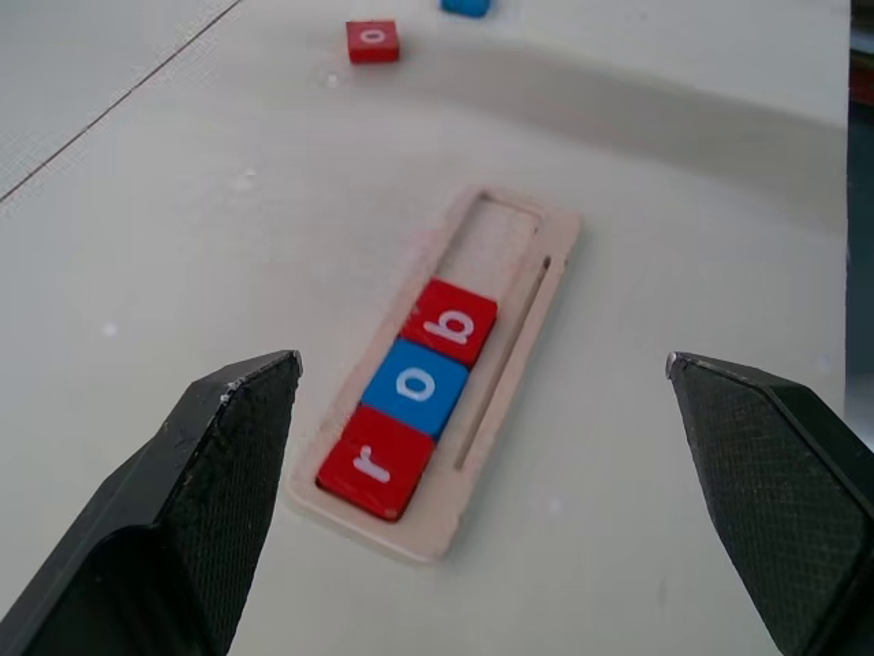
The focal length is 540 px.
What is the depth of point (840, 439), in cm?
6.6
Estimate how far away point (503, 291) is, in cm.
23.7
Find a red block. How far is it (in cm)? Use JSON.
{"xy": [451, 320], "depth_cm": 22.1}
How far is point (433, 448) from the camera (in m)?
0.195
